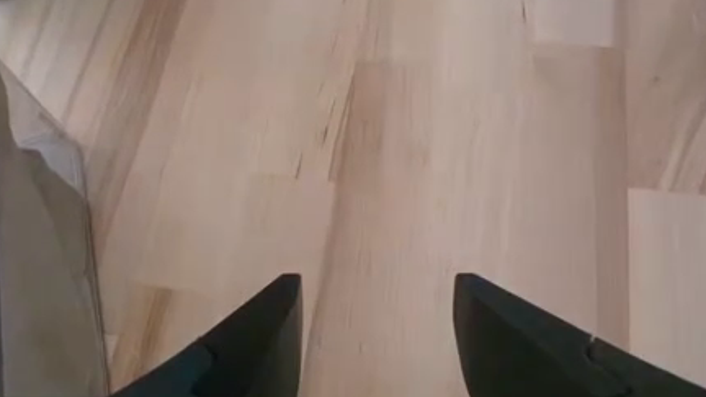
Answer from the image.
Say whether point (2, 154) is located less than 10 in from the camera that shot this. Write 1 for yes and 0 for no.
Answer:
1
For this image, is point (321, 309) less than 4 in away from the camera? Write 1 for yes and 0 for no.
Answer:
0
At what distance from the camera does point (352, 5) appear, in inches? Number only.
Answer:
12.3
Depth of point (232, 92) from the viewer, in inches? Number only.
Answer:
11.7
How far from point (321, 309) is point (363, 386), in inches? Number only.
Answer:
1.6
If I'm looking through this camera, how far away is point (98, 263), in inches? Number only.
Answer:
10.5
depth from camera for point (363, 386)
Answer in inches. Number only.
Answer:
9.2
